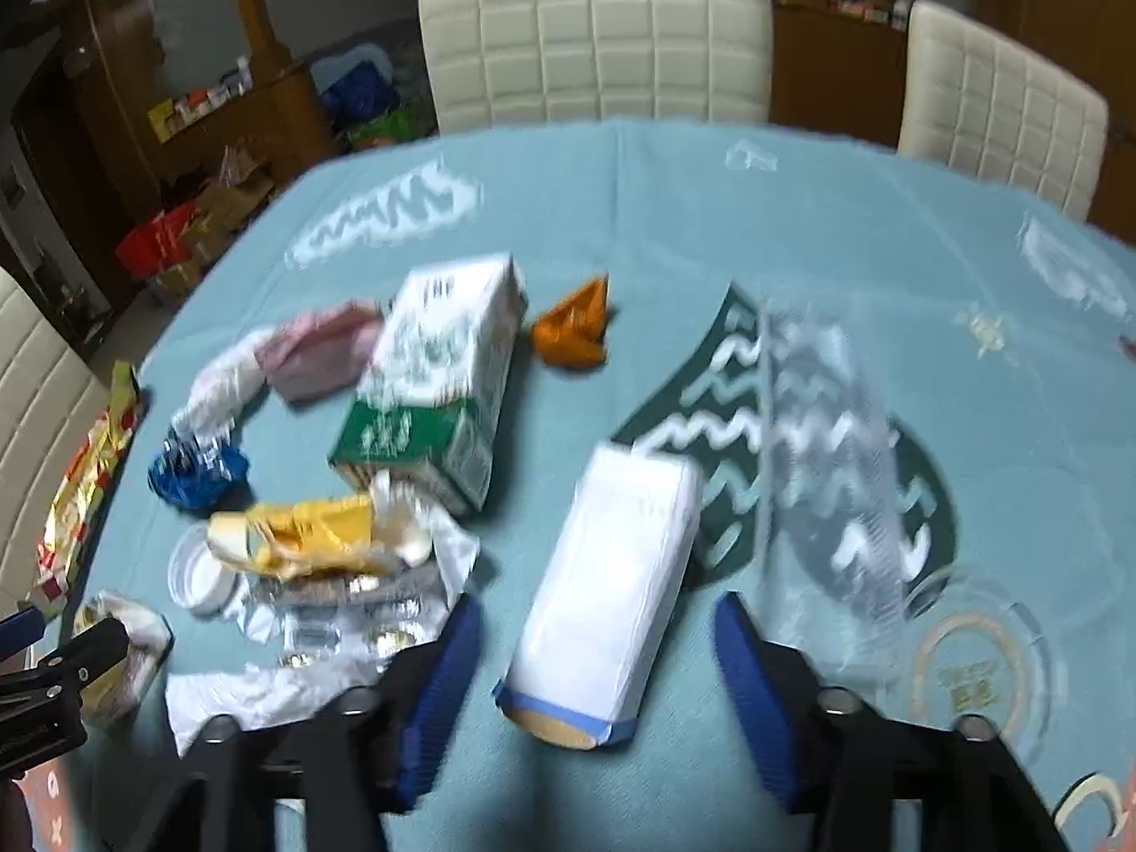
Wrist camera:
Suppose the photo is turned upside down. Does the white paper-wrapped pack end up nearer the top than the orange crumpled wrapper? yes
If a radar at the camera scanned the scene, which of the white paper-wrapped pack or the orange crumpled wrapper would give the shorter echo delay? the white paper-wrapped pack
